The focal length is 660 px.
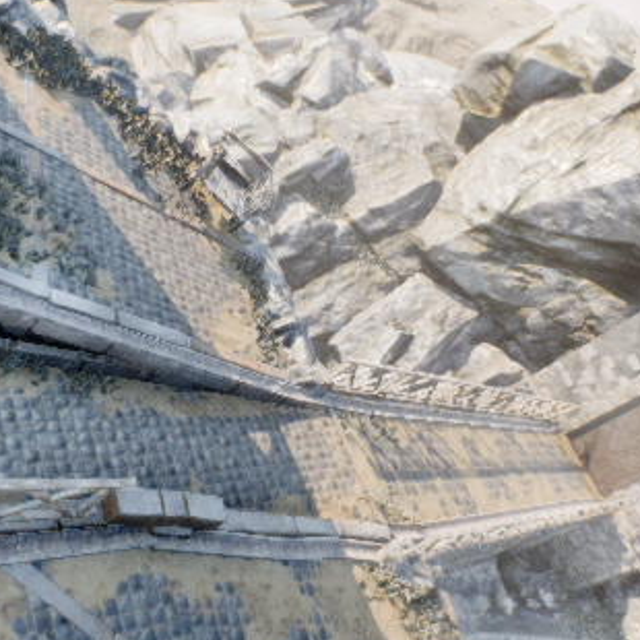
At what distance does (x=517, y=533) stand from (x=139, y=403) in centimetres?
1265

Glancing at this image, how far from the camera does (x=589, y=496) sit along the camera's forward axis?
27.6 meters

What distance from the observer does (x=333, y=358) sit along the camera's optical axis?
113 ft

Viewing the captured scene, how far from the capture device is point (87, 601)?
26.9 feet

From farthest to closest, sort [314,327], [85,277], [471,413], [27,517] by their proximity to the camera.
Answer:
[314,327]
[471,413]
[85,277]
[27,517]

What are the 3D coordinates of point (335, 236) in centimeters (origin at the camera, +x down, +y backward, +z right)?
(-437, -3569, 65)

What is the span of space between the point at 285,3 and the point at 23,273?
128 ft

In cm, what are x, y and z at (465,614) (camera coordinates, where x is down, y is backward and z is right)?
(1188, -2670, 572)

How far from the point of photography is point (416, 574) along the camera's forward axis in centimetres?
1413

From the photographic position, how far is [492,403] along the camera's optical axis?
23612mm

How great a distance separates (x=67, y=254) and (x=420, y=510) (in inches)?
402

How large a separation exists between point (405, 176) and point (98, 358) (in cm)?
2821

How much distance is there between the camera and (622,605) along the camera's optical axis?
91.0 ft

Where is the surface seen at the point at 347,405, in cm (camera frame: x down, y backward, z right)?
(217, -1653, 62)

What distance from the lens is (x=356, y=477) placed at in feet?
49.3

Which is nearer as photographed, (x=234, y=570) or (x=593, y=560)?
(x=234, y=570)

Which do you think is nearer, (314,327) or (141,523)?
(141,523)

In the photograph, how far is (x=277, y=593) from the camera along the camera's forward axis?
36.1 feet

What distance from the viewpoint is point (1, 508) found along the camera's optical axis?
7.88m

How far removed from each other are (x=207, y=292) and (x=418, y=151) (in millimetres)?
26667

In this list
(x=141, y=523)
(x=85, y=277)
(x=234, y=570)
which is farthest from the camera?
(x=85, y=277)

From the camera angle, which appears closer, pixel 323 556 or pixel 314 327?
pixel 323 556

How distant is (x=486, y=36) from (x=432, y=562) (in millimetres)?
63405
